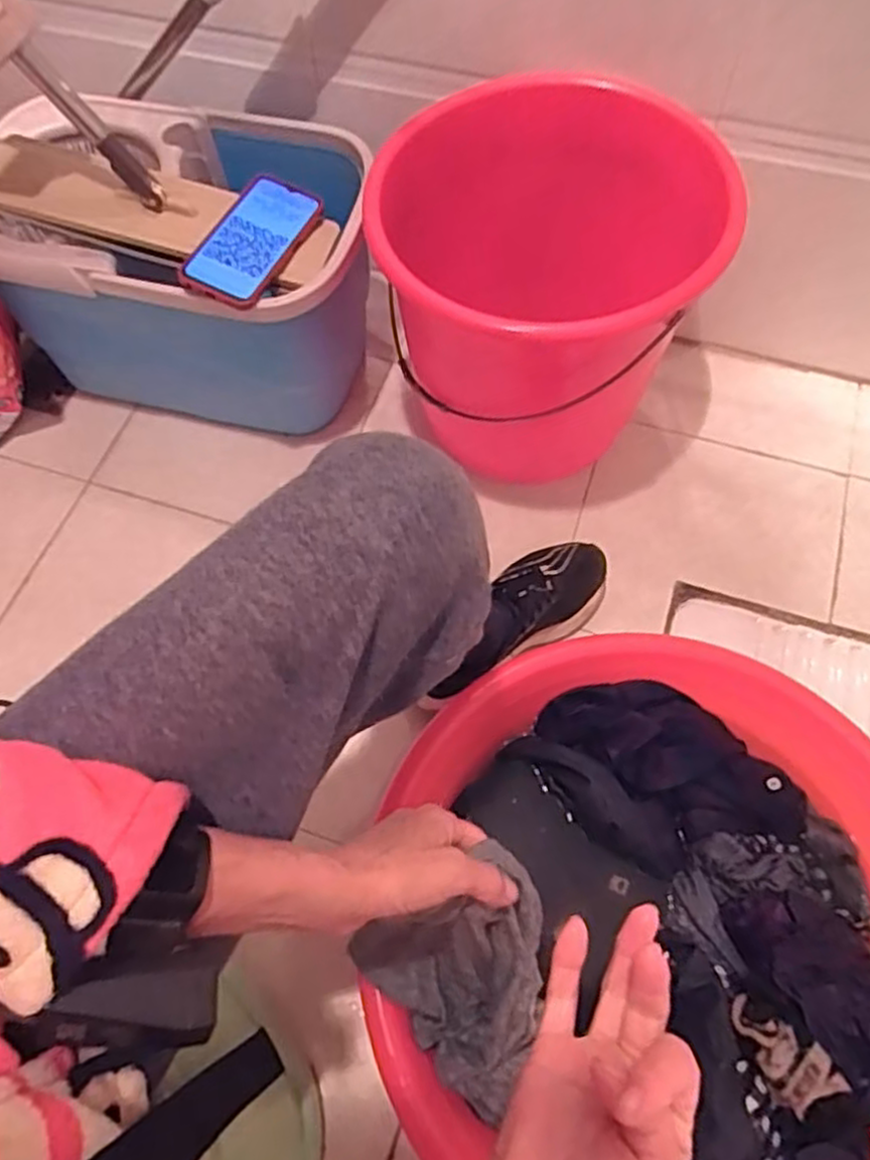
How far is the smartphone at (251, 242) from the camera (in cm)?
72.7
